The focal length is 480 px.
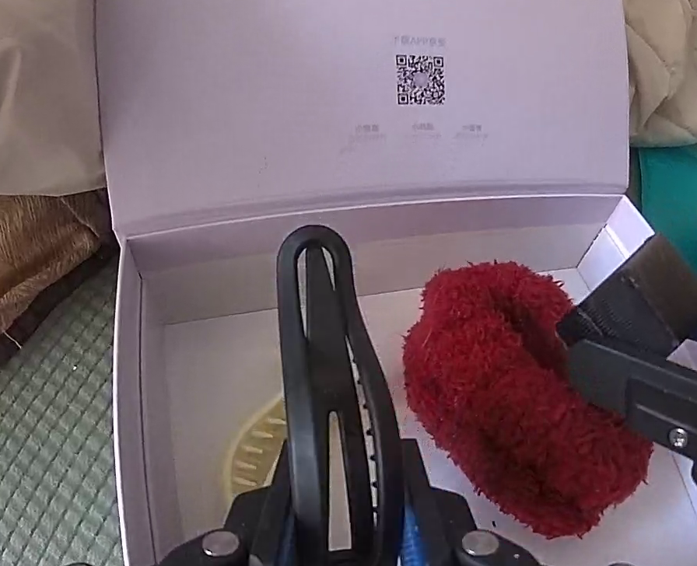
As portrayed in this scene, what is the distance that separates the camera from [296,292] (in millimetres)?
119

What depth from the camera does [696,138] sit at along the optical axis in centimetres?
33.3

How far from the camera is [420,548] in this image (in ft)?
0.26

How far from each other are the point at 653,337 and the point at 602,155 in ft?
0.41

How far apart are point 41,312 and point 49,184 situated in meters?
0.07

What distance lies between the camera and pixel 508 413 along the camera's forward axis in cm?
13.9

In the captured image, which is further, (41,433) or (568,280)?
(568,280)

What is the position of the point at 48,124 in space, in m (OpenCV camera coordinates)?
(-0.094, -0.053, 0.126)

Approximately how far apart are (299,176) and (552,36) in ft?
0.41

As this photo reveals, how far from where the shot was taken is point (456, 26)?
6.41 inches

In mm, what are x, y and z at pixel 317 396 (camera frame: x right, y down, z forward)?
(-7, 24, 102)

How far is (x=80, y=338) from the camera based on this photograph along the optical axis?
0.628 ft

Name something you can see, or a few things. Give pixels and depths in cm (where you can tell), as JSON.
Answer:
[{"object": "black hair clip", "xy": [337, 443]}, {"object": "red fluffy scrunchie", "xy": [513, 396], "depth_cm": 14.0}]

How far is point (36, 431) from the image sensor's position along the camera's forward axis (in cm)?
16.3

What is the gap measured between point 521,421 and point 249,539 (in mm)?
92

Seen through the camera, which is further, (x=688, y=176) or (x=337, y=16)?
(x=688, y=176)

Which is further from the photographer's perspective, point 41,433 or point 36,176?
point 41,433

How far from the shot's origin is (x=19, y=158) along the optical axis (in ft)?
0.42
